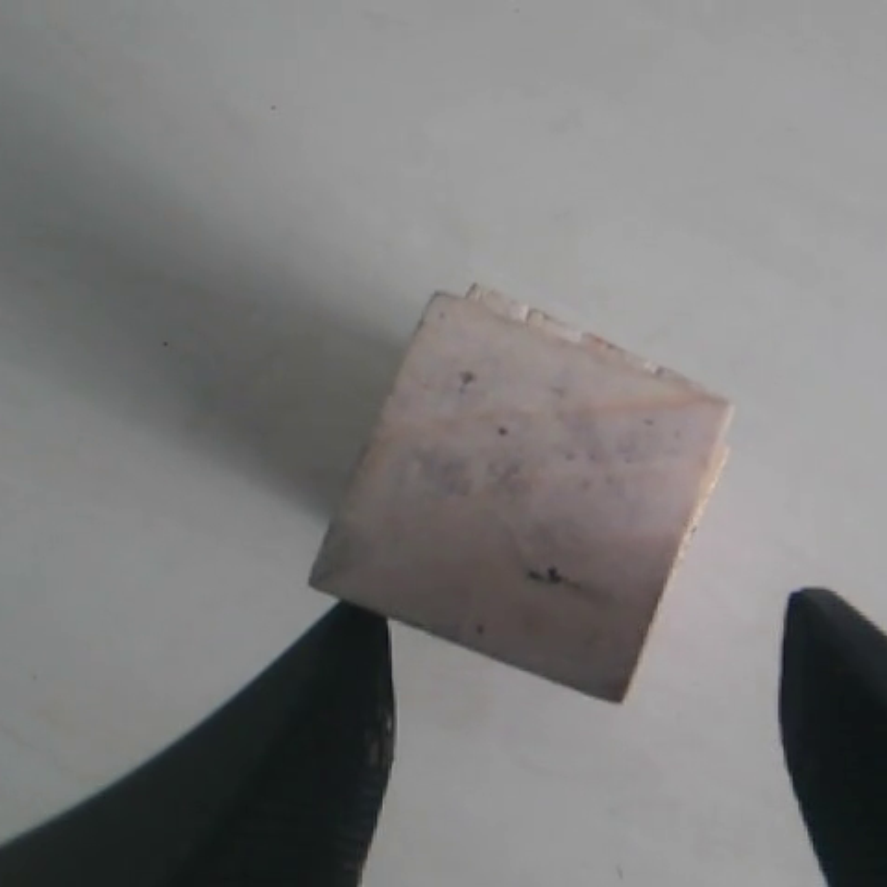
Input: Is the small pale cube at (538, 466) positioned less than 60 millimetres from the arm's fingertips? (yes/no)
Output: Yes.
